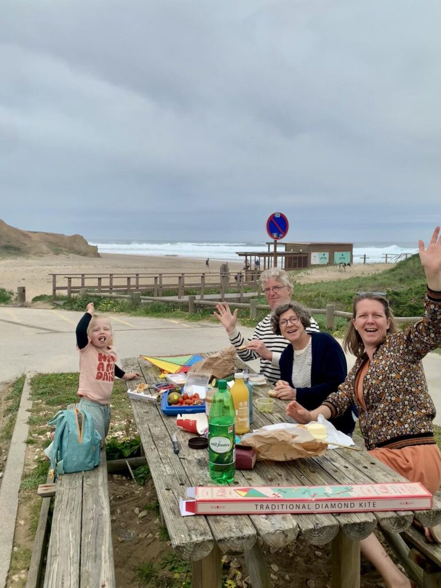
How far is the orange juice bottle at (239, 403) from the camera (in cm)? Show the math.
Endpoints: (237, 372), (245, 434)
Physical span: about 32.0 cm
Span in the image = sqrt((245 - 237)^2 + (434 - 372)^2) = 63 px
Focal length: about 470 px
Depth = focal length * physical span / span in the image = 470 * 32.0 / 63 = 238.7 cm
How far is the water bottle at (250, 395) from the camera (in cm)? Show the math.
Endpoints: (246, 373), (252, 423)
Physical span: about 29.5 cm
Span in the image = sqrt((252 - 246)^2 + (423 - 373)^2) = 50 px
Depth = focal length * physical span / span in the image = 470 * 29.5 / 50 = 277.3 cm
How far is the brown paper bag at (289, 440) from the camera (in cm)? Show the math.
Endpoints: (239, 444), (326, 442)
Physical span: about 38.2 cm
Span in the image = sqrt((326 - 239)^2 + (444 - 442)^2) = 87 px
Depth = focal length * physical span / span in the image = 470 * 38.2 / 87 = 206.4 cm
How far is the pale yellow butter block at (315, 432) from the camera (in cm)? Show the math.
Endpoints: (309, 423), (325, 440)
Physical span: about 12.0 cm
Span in the image = sqrt((325 - 309)^2 + (440 - 423)^2) = 23 px
Depth = focal length * physical span / span in the image = 470 * 12.0 / 23 = 245.2 cm
